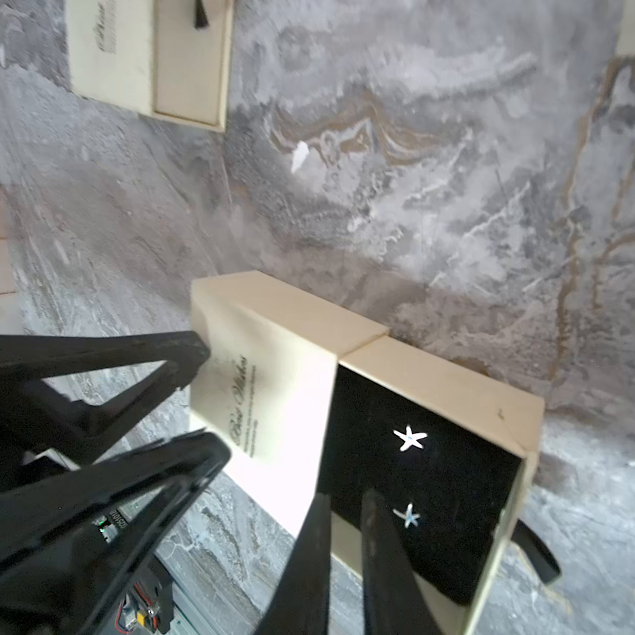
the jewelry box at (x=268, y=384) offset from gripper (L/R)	Left 0.031 m.
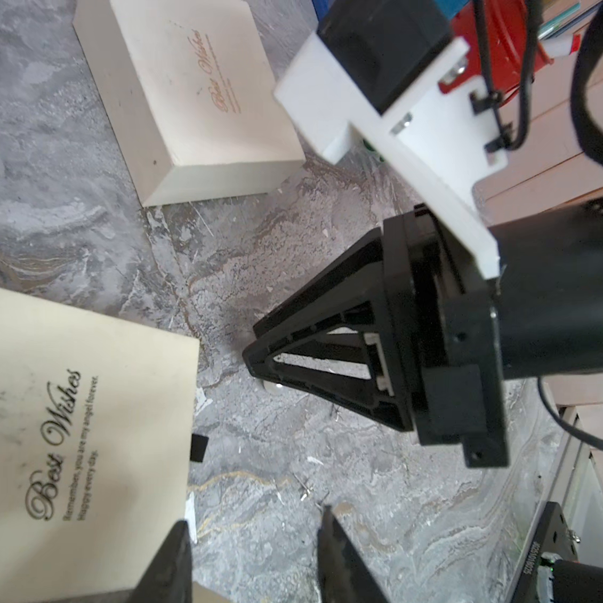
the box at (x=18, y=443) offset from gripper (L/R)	Left 0.066 m.
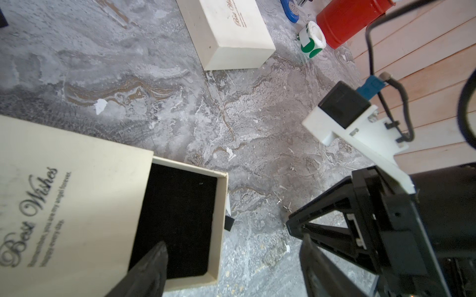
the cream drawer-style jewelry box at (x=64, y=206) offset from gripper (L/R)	Left 0.081 m.
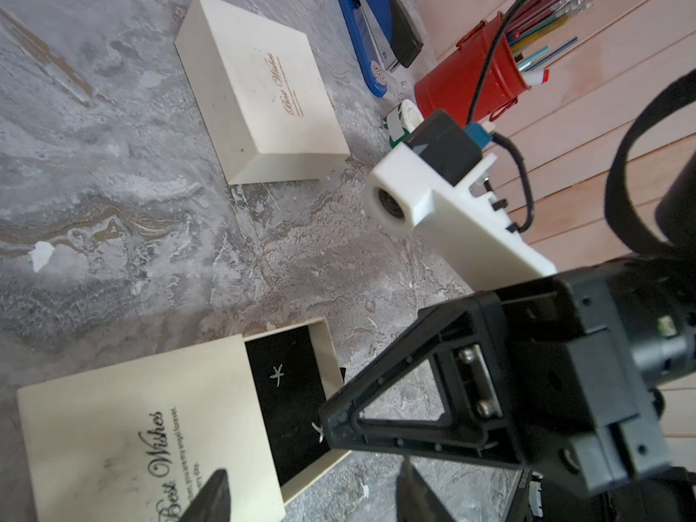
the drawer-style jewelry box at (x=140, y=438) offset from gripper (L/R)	Left 0.060 m.
